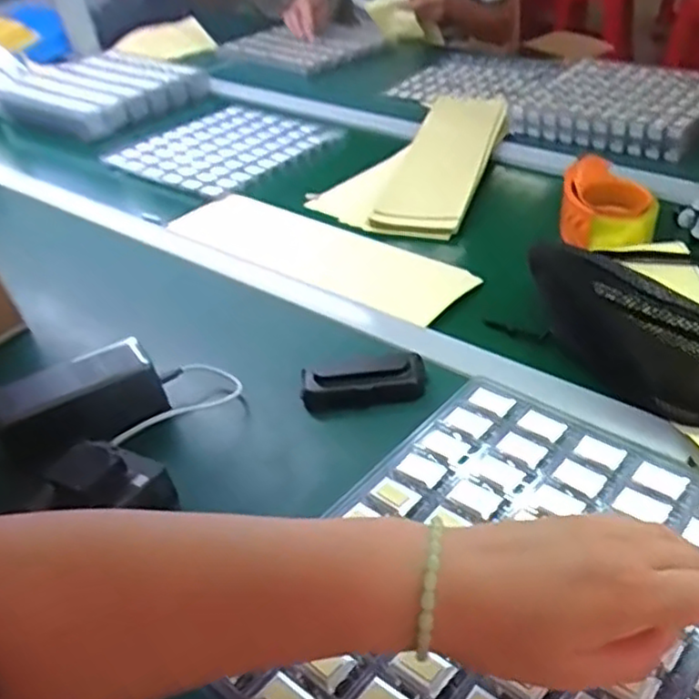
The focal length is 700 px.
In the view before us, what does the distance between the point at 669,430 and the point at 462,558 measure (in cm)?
33.0

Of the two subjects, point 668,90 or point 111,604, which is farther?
point 668,90

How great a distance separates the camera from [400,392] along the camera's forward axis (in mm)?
603

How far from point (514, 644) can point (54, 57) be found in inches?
63.27

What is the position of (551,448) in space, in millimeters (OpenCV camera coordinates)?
(133, 65, 439)

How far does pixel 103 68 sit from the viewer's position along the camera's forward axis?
1432 millimetres

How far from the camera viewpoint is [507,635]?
269 mm

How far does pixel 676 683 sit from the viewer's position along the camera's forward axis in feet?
0.992

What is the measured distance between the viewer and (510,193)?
0.897 metres

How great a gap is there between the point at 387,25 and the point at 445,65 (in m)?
0.227

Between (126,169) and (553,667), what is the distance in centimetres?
101.2

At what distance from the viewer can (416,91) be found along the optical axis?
1.250 metres

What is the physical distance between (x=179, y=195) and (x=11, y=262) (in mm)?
271

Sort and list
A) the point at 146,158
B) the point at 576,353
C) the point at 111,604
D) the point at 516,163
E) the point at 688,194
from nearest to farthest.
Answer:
the point at 111,604 < the point at 576,353 < the point at 688,194 < the point at 516,163 < the point at 146,158

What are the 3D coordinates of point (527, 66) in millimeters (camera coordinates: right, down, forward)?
(323, -499, 1276)

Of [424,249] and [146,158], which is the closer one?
[424,249]

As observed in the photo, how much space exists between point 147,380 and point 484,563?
0.412m

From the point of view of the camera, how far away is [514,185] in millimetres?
916

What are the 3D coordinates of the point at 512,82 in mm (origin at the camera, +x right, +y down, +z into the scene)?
(285, -453, 1226)

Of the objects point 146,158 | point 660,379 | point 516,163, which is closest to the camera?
point 660,379

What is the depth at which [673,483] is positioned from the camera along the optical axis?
398 millimetres

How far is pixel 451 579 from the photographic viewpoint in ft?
0.899
